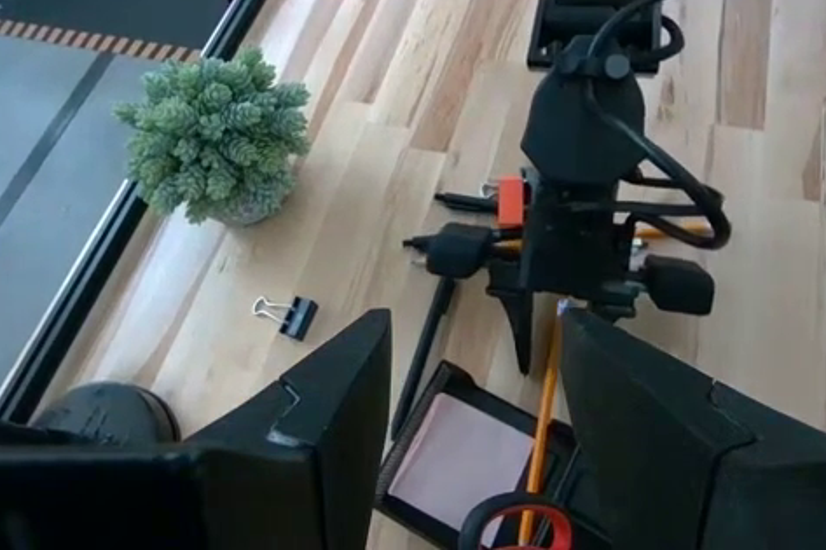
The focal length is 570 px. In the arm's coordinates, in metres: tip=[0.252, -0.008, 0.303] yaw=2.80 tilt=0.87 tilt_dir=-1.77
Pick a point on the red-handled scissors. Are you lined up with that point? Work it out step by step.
Red-handled scissors: pixel (514, 503)
Where the gripper would land, going straight down: (528, 489)
Gap right in the picture: about -0.004 m
Gap up in the picture: about -0.017 m
Picture right, in the arm's axes = (cos(yaw), sin(yaw)) = (cos(2.80), sin(2.80)) = (-0.942, 0.335)
Picture up, in the arm's axes = (-sin(yaw), cos(yaw)) = (-0.335, -0.942)
Move = gap right * picture right + gap up * picture up = -0.004 * (-0.942, 0.335) + (-0.017) * (-0.335, -0.942) = (0.009, 0.015) m
Goal = tip + move = (0.252, -0.008) + (0.009, 0.015) = (0.261, 0.007) m
Length of the move = sqrt(0.009^2 + 0.015^2) = 0.017 m
Lined up (within 0.02 m)? 0.017 < 0.02, so yes
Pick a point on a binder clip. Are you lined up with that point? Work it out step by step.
Binder clip: pixel (297, 316)
Where the gripper would land, going straight down: (528, 489)
Gap right in the picture: about -0.175 m
Gap up in the picture: about 0.132 m
Picture right, in the arm's axes = (cos(yaw), sin(yaw)) = (cos(2.80), sin(2.80)) = (-0.942, 0.335)
Picture up, in the arm's axes = (-sin(yaw), cos(yaw)) = (-0.335, -0.942)
Move = gap right * picture right + gap up * picture up = -0.175 * (-0.942, 0.335) + 0.132 * (-0.335, -0.942) = (0.121, -0.183) m
Goal = tip + move = (0.252, -0.008) + (0.121, -0.183) = (0.373, -0.191) m
Length of the move = sqrt(0.121^2 + (-0.183)^2) = 0.219 m
Lined up (within 0.02 m)? 0.219 >= 0.02, so no
